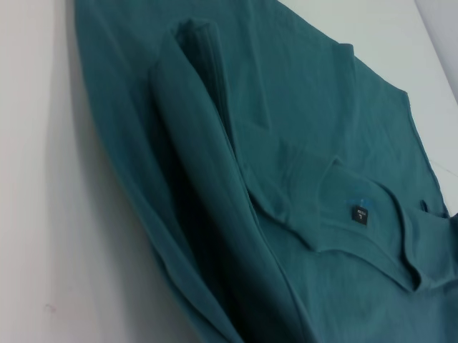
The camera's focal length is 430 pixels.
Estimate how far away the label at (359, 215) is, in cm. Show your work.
True size ~ 1.5 cm
Endpoints: (359, 205), (359, 223)
Size in pixels = 223 - 205 = 18 px
Distance = focal length * true size / size in pixels = 430 * 1.5 / 18 = 35.8 cm
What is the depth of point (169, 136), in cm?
25.7
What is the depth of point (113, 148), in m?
0.234
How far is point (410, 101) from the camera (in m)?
0.663
